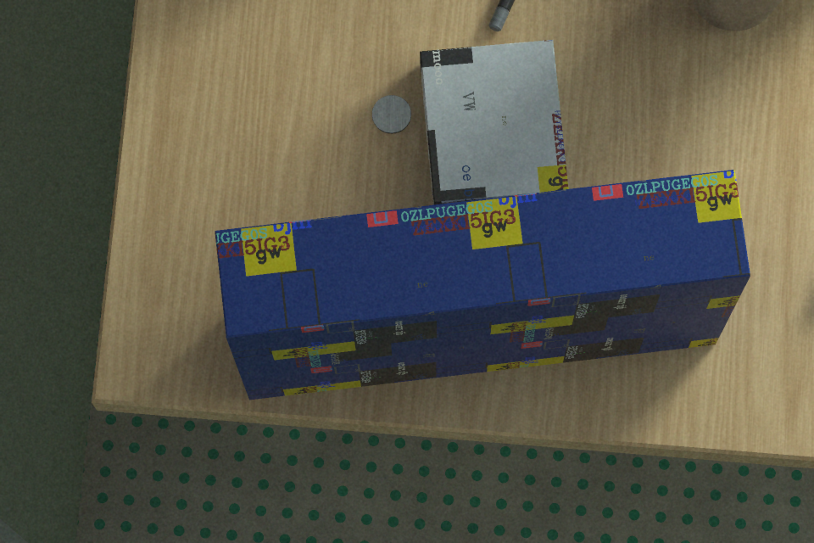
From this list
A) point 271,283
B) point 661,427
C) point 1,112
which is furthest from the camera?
point 1,112

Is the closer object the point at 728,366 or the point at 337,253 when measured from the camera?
the point at 337,253

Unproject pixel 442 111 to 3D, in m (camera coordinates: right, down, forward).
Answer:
(0.020, -0.089, 1.582)

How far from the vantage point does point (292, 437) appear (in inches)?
98.34

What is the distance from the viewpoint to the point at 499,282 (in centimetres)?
140.3

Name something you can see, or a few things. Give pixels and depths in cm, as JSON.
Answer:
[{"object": "box", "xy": [493, 121], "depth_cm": 158.1}]

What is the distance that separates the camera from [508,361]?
1.55 meters

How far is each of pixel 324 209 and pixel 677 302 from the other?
243mm

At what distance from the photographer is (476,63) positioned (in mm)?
1588

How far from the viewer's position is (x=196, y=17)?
63.91 inches

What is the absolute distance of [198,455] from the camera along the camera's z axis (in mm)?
2495

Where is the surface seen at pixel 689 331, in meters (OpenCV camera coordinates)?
(0.152, 0.032, 1.530)

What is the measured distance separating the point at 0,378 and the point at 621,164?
1.969 feet

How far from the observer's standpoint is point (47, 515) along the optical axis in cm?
230.2

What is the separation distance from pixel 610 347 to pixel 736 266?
0.524 ft

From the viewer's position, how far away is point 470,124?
1.58 metres

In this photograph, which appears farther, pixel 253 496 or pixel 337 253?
pixel 253 496

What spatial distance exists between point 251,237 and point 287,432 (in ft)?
3.61
